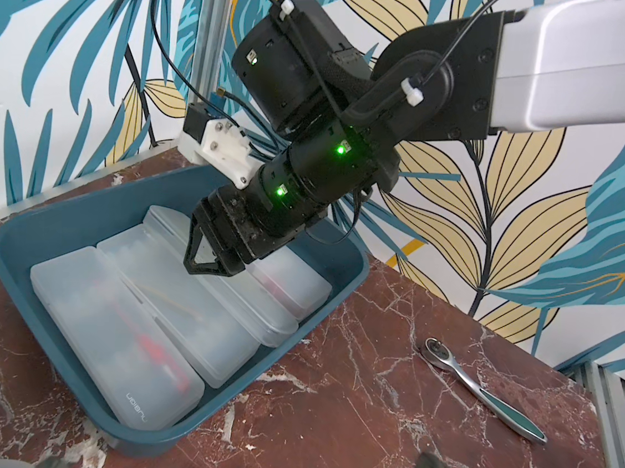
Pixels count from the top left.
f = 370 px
### What is the depth value of the spot at (308, 429)?
About 35.5 cm

### how much further back is the spot at (408, 356) compared to the spot at (214, 201)
About 17.6 cm

### How far does the spot at (229, 139) lie from the point of view of this shot?
About 34.2 cm

### I'd like to know how much farther the spot at (286, 404) is than the spot at (529, 106) from where the camera is.
About 13.8 cm

